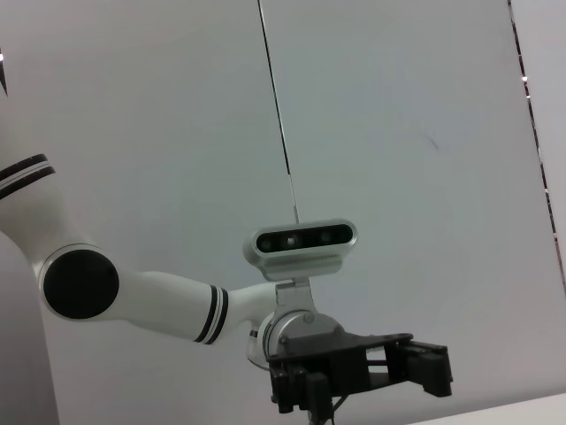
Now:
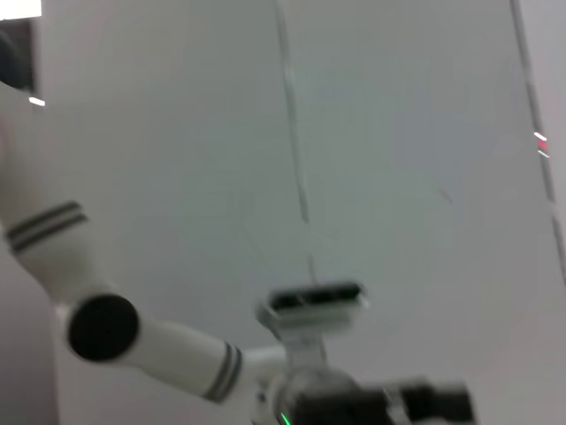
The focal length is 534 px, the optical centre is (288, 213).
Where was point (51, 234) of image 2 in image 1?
[19, 190]
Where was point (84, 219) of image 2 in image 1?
[52, 172]
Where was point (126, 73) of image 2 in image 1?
[93, 20]
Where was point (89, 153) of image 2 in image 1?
[60, 108]
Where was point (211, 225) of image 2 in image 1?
[191, 178]
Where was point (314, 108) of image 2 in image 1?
[292, 52]
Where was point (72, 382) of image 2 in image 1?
[60, 341]
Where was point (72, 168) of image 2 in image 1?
[43, 124]
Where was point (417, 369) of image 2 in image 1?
[403, 313]
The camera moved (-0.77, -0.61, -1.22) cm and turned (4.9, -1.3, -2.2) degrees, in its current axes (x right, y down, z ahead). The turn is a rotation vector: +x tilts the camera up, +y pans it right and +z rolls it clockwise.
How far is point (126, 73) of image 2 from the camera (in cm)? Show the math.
In image 1: (93, 20)
Lens distortion: small
With the camera's turn undone = (93, 20) rotated by (-4.9, 1.3, 2.2) degrees = (118, 65)
Shift in x = 118 − 126 = -8 px, too small to triangulate
Depth by eye ≈ 84.8 cm
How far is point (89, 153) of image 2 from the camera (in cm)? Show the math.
In image 1: (60, 108)
Lens distortion: small
With the camera's turn undone = (60, 108) rotated by (-4.9, 1.3, 2.2) degrees = (80, 147)
Shift in x = 80 − 89 = -9 px, too small to triangulate
Depth by eye ≈ 82.3 cm
